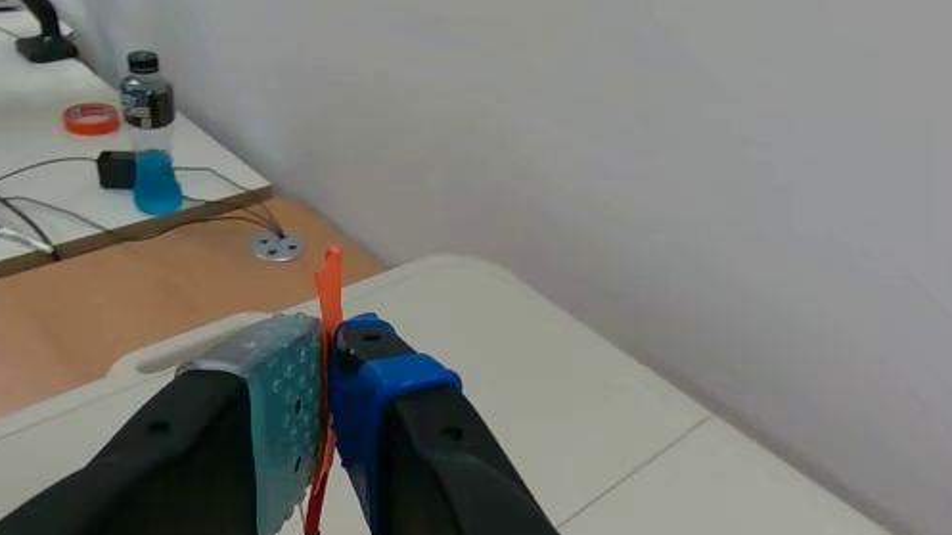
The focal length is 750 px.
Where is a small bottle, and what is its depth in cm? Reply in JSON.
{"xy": [148, 98], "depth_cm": 97.1}
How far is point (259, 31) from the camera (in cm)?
107.3
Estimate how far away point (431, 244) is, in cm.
96.3
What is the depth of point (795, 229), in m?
0.60
